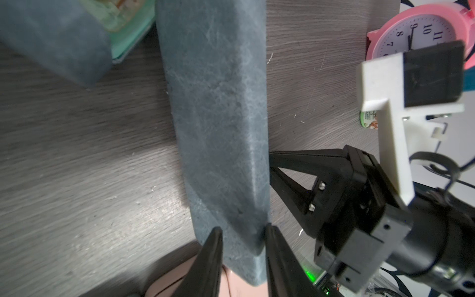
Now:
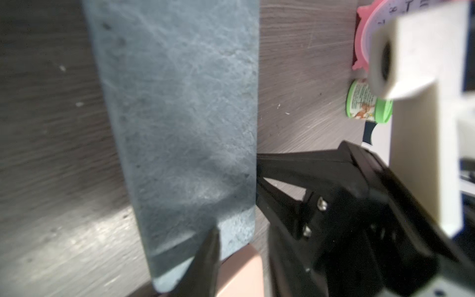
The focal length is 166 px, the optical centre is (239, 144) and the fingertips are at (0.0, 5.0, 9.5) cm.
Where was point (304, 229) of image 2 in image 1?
[310, 206]
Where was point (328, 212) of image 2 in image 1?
[326, 191]
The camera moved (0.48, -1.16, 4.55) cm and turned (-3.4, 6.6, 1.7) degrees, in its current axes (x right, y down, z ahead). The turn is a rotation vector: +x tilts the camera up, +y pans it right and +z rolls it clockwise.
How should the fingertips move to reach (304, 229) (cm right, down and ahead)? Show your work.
In image 1: (310, 206)
Lens distortion: small
Without the rotation = (310, 206) rotated by (3.4, -6.6, -1.7) degrees = (289, 191)
Shift in y = 191 - 229 = -38 px
Pixels from centre = 191 - 144 = 47 px
Depth = (focal length · move down - pixels from centre · move ahead) / shift = (166 · (-1.16) - 47 · 4.55) / (-38) = (-192.56 - 213.85) / (-38) = -406.41 / (-38) = 10.7 cm
Right of the camera ≈ 4.2 cm
Down from the camera ≈ 5.1 cm
Offset = (right, down, depth) - fingertips = (4.2, 5.1, 10.7) - (0.0, 5.0, 9.5) = (4.2, 0.1, 1.2) cm
If I closed now, would that point be between the fingertips? maybe
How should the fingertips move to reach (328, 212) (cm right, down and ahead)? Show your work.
In image 1: (326, 191)
Lens distortion: small
Without the rotation = (326, 191) rotated by (3.4, -6.6, -1.7) degrees = (303, 176)
Shift in y = 176 - 212 = -36 px
Pixels from centre = 176 - 144 = 32 px
Depth = (focal length · move down - pixels from centre · move ahead) / shift = (166 · (-1.16) - 32 · 4.55) / (-36) = (-192.56 - 145.6) / (-36) = -338.16 / (-36) = 9.4 cm
Right of the camera ≈ 5.0 cm
Down from the camera ≈ 3.6 cm
Offset = (right, down, depth) - fingertips = (5.0, 3.6, 9.4) - (0.0, 5.0, 9.5) = (5.0, -1.4, -0.1) cm
If I closed now, would that point be between the fingertips? no
